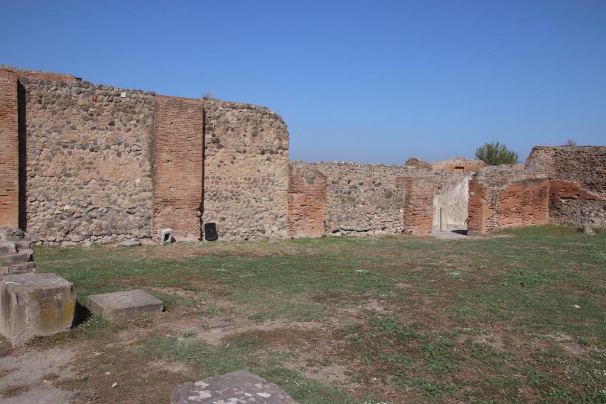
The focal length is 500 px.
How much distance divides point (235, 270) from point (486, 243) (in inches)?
315

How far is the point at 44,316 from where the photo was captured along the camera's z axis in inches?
180

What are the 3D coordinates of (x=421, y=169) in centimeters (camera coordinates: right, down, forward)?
(472, -130, 2002)

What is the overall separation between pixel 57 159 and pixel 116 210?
159 cm

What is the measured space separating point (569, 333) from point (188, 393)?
13.5 feet

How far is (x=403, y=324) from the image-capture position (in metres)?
5.34

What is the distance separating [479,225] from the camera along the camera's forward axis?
55.4 ft

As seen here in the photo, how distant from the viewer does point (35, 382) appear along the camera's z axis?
3.71 meters

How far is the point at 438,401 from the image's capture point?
3.58 m

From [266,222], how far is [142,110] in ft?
13.5

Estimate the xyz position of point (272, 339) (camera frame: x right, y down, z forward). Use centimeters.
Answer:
(-29, 131, 475)

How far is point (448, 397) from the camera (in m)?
3.65

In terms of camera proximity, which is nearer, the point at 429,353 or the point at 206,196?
the point at 429,353

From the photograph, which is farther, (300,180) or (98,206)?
(300,180)

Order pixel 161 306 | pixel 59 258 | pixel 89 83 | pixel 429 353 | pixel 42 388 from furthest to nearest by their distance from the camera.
pixel 89 83 → pixel 59 258 → pixel 161 306 → pixel 429 353 → pixel 42 388

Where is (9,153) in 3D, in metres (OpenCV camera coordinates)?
(-5.64, -0.93, 9.60)

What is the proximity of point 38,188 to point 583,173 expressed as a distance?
19.8 meters

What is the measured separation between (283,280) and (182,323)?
2499 mm

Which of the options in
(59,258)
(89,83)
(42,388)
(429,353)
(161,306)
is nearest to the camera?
(42,388)

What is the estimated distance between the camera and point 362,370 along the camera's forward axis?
409 centimetres

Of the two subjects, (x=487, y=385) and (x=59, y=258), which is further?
(x=59, y=258)

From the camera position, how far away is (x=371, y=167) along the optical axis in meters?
19.8

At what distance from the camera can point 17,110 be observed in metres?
9.72
